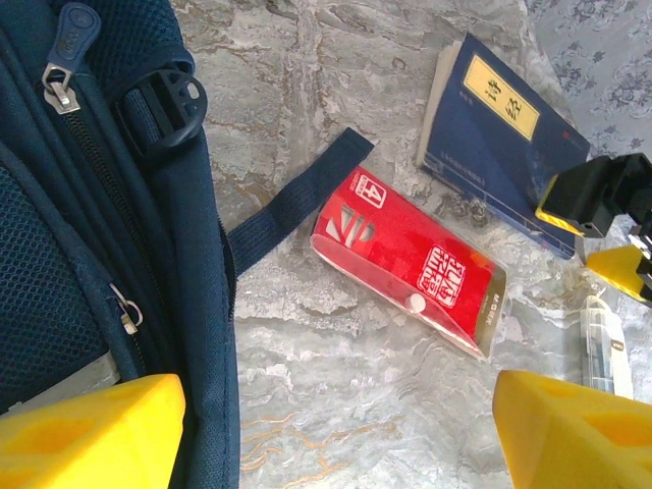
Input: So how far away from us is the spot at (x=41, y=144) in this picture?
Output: 14.5 cm.
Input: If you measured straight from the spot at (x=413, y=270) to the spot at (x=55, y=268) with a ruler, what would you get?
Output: 21.0 cm.
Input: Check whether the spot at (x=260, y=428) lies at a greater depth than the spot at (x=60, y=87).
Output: Yes.
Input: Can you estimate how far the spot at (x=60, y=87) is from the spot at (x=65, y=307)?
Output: 8.3 cm.
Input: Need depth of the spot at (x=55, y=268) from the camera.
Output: 12.5 cm.
